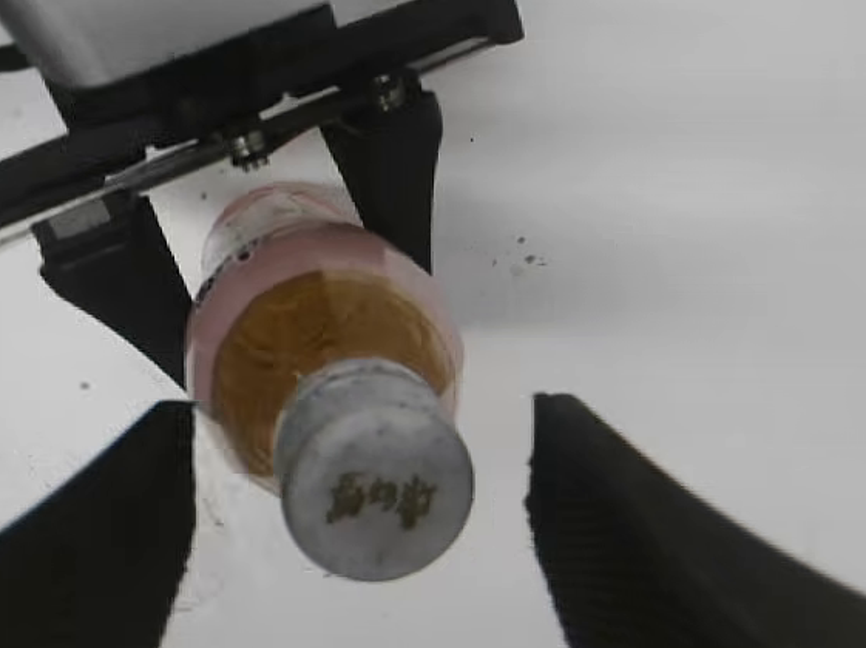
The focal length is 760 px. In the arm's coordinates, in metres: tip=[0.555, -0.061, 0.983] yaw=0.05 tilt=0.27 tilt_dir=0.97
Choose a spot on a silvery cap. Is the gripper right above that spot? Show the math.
Silvery cap: pixel (375, 489)
Spot straight below the gripper: (368, 455)
Error right in the image: about -0.001 m
Error up in the image: about -0.001 m
Image right, in the arm's axes = (cos(yaw), sin(yaw)) = (cos(0.05), sin(0.05)) = (0.999, 0.050)
Image up, in the arm's axes = (-sin(yaw), cos(yaw)) = (-0.050, 0.999)
Move = error right * image right + error up * image up = -0.001 * (0.999, 0.050) + (-0.001) * (-0.050, 0.999) = (-0.001, -0.001) m
Target = tip + move = (0.555, -0.061) + (-0.001, -0.001) = (0.554, -0.062) m
Length of the move = sqrt((-0.001)^2 + (-0.001)^2) = 0.001 m
Lined up (within 0.02 m)? 0.001 < 0.02, so yes
